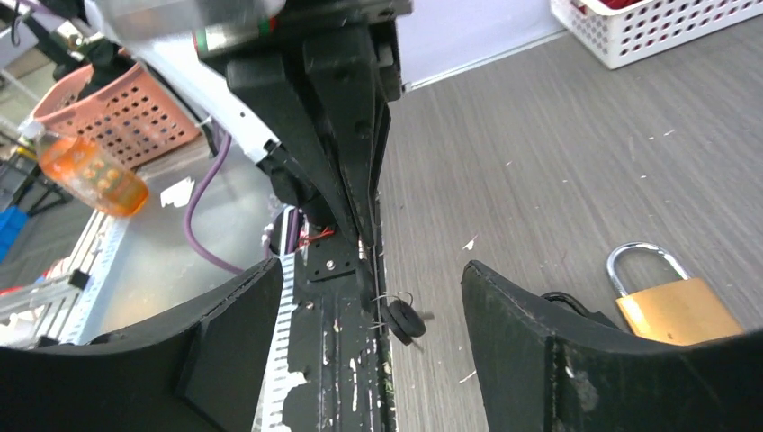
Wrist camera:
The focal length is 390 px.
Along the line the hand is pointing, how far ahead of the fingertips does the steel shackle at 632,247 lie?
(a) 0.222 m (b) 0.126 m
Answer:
b
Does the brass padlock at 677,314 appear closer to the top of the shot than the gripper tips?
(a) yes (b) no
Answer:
b
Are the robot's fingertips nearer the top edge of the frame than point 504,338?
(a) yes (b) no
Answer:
a
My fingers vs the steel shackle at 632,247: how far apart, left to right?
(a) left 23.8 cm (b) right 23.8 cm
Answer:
b
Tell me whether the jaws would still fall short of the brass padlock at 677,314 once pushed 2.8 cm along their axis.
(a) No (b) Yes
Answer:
b
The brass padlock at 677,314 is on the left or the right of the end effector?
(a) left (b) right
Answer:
b
